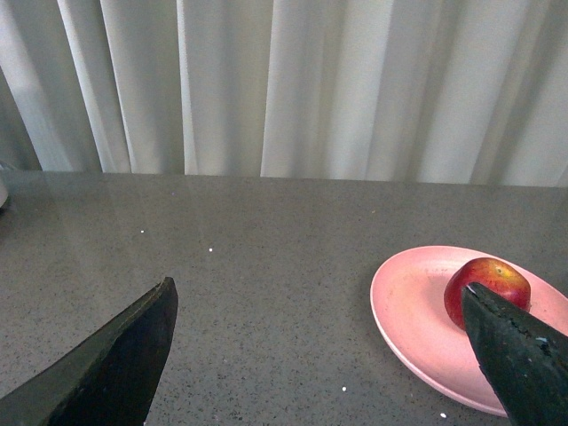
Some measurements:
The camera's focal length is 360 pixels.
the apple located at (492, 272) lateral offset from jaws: 20 cm right
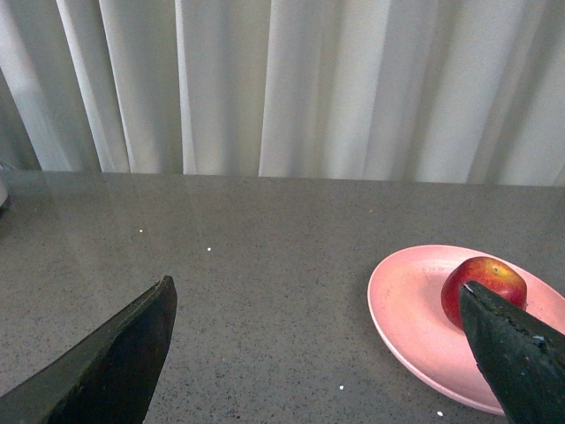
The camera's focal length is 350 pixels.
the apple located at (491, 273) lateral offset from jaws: 20 cm right
